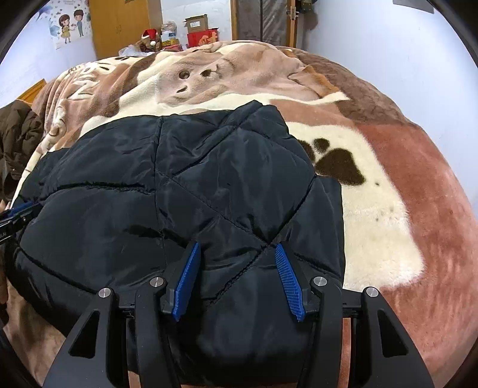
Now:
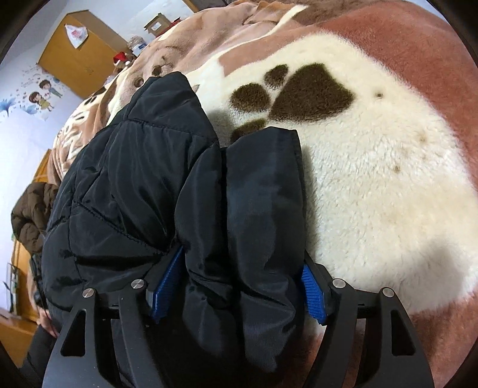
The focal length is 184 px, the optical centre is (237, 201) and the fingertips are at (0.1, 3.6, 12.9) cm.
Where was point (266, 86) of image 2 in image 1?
[314, 148]
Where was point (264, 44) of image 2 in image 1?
[313, 113]
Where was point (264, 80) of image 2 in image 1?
[314, 144]
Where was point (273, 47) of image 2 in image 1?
[319, 120]
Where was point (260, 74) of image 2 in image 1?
[310, 138]
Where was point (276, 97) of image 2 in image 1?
[319, 159]
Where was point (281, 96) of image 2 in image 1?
[322, 160]
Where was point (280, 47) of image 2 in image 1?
[325, 124]
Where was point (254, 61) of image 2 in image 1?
[305, 123]
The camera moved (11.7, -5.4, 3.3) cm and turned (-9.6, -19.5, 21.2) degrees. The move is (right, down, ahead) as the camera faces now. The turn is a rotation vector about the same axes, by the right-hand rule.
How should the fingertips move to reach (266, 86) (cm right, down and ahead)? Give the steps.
In image 1: (314, 148)
Lens distortion: large, but it mostly cancels out here
With the camera's turn undone = (314, 148) rotated by (9.6, 19.5, -21.2) degrees = (372, 49)
Shift in x = 372 - 266 = 106 px
Pixels from centre = 372 - 237 = 135 px
Depth = (focal length * move right - pixels from centre * move ahead) / shift = (184 * 11.7 - 135 * 3.3) / 106 = (2152.8 - 445.5) / 106 = 1707.3 / 106 = 16.1 cm
Right of the camera ≈ 2.9 cm
Down from the camera ≈ -11.9 cm
From the fingertips = (right, down, depth) - fingertips = (2.9, -11.9, 16.1) - (0.1, 3.6, 12.9) = (2.8, -15.5, 3.2) cm
Between the fingers? no
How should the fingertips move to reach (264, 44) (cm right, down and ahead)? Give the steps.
In image 1: (313, 113)
Lens distortion: large, but it mostly cancels out here
With the camera's turn undone = (313, 113) rotated by (9.6, 19.5, -21.2) degrees = (356, 2)
Shift in x = 356 - 264 = 92 px
Pixels from centre = 356 - 237 = 119 px
Depth = (focal length * move right - pixels from centre * move ahead) / shift = (184 * 11.7 - 119 * 3.3) / 92 = (2152.8 - 392.7) / 92 = 1760.1 / 92 = 19.1 cm
Right of the camera ≈ 3.8 cm
Down from the camera ≈ -22.7 cm
From the fingertips = (right, down, depth) - fingertips = (3.8, -22.7, 19.1) - (0.1, 3.6, 12.9) = (3.7, -26.3, 6.2) cm
Between the fingers? no
